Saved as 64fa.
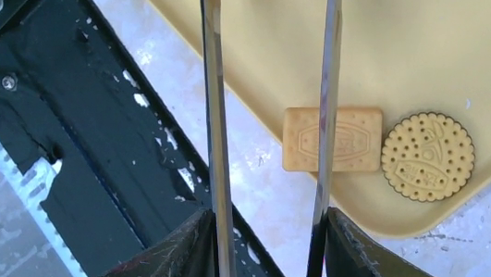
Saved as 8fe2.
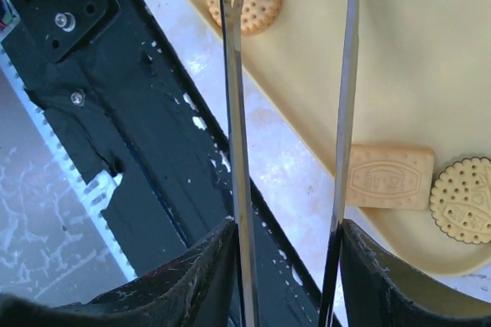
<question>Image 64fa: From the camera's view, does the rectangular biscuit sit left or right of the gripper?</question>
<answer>Right</answer>
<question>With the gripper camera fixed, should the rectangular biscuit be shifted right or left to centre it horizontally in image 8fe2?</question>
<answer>Left</answer>
